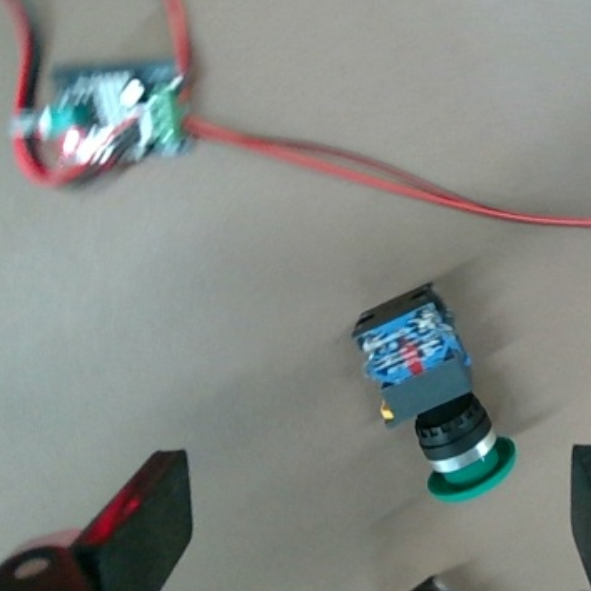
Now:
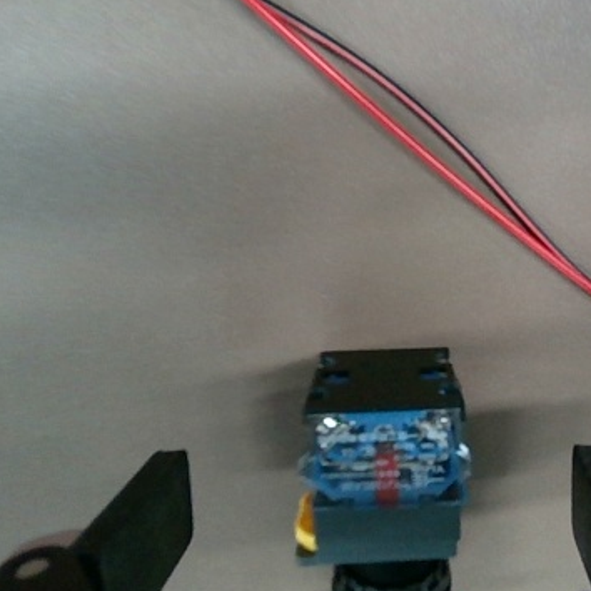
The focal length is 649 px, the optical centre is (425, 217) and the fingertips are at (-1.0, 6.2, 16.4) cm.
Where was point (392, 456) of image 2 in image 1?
[407, 343]
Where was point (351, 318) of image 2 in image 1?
[367, 287]
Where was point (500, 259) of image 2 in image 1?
[437, 219]
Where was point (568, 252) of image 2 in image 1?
[472, 197]
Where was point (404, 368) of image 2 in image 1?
[404, 299]
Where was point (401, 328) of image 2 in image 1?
[397, 279]
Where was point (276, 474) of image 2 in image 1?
[357, 383]
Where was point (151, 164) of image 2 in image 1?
[229, 246]
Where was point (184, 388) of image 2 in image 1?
[294, 362]
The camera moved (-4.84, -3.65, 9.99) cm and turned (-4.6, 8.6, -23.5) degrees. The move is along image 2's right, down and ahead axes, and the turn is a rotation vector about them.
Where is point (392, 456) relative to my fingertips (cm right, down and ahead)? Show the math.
Match in image 1: (407, 343)
Lens distortion: small
Without the rotation = (407, 343) rotated by (4.6, -8.6, 23.5) degrees = (273, 255)
Disparity in y = 255 - 456 = -201 px
Pixels from centre = 255 - 217 = 38 px
Depth = (focal length * move down - pixels from centre * move ahead) / disparity = (649 * (-3.65) - 38 * 9.99) / (-201) = (-2368.85 - 379.62) / (-201) = -2748.47 / (-201) = 13.7 cm
Right of the camera = (x - centre x) * depth / focal length = (392 - 425) * 13.7 / 649 = -0.7 cm
Down from the camera = (y - centre y) * depth / focal length = (456 - 217) * 13.7 / 649 = 5.0 cm
Offset = (right, down, depth) - fingertips = (-0.7, 5.0, 13.7) - (-1.0, 6.2, 16.4) = (0.3, -1.2, -2.7) cm
Between the fingers? maybe
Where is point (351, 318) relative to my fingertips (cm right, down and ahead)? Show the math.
Match in image 1: (367, 287)
Lens distortion: small
Without the rotation = (367, 287) rotated by (4.6, -8.6, 23.5) degrees = (257, 188)
Disparity in y = 188 - 318 = -130 px
Pixels from centre = 188 - 217 = -29 px
Depth = (focal length * move down - pixels from centre * move ahead) / disparity = (649 * (-3.65) - (-29) * 9.99) / (-130) = (-2368.85 - (-289.71)) / (-130) = -2079.14 / (-130) = 16.0 cm
Right of the camera = (x - centre x) * depth / focal length = (351 - 425) * 16.0 / 649 = -1.8 cm
Down from the camera = (y - centre y) * depth / focal length = (318 - 217) * 16.0 / 649 = 2.5 cm
Offset = (right, down, depth) - fingertips = (-1.8, 2.5, 16.0) - (-1.0, 6.2, 16.4) = (-0.8, -3.7, -0.4) cm
Between the fingers? no
